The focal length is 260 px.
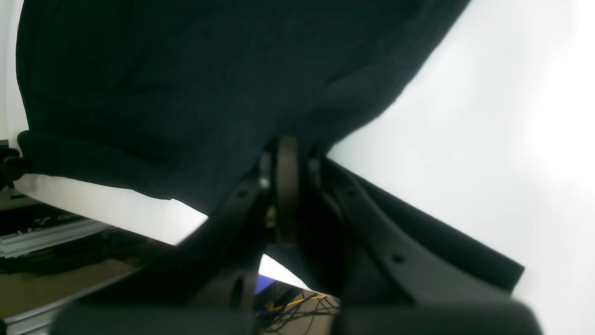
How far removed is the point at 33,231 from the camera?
781 mm

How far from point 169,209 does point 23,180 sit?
0.54 metres

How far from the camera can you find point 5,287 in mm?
663

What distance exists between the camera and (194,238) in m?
0.07

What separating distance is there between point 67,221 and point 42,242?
0.290ft

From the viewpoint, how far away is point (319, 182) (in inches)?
3.74

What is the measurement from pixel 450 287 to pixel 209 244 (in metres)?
0.05

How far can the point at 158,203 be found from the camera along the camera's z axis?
0.880 ft

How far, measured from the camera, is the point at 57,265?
2.584 feet

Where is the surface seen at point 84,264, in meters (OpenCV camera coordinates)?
(-0.692, 0.314, 0.819)

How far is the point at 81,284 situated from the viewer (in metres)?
0.75

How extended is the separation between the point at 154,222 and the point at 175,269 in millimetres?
268

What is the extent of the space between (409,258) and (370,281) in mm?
11

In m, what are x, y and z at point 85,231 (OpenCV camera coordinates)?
(-0.736, 0.222, 0.875)

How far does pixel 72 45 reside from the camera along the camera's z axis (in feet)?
0.97

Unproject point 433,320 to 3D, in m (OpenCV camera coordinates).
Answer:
(0.020, 0.023, 0.038)

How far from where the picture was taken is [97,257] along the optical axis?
0.87 meters

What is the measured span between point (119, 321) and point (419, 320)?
4.5cm
